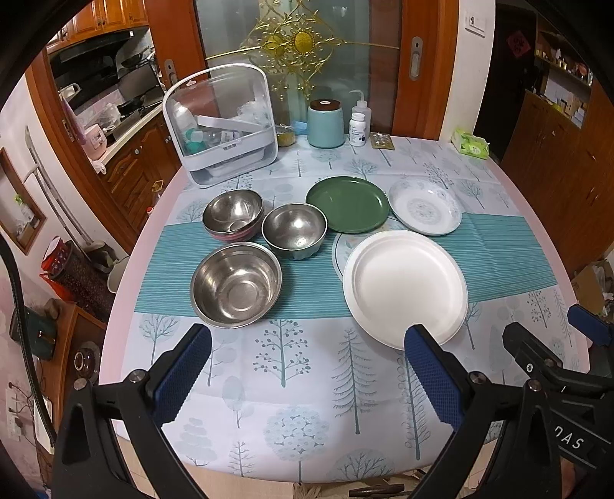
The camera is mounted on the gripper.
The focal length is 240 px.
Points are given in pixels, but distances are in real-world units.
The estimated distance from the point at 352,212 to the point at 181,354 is 44 centimetres.
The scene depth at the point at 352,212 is 47 centimetres.
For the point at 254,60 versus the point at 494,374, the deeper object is the point at 254,60.
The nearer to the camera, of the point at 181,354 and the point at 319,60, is the point at 181,354.
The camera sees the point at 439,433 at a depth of 23 centimetres.
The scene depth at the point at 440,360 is 8 centimetres.
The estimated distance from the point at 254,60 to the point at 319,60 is 20 centimetres.
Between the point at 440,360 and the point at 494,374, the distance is 36 centimetres.
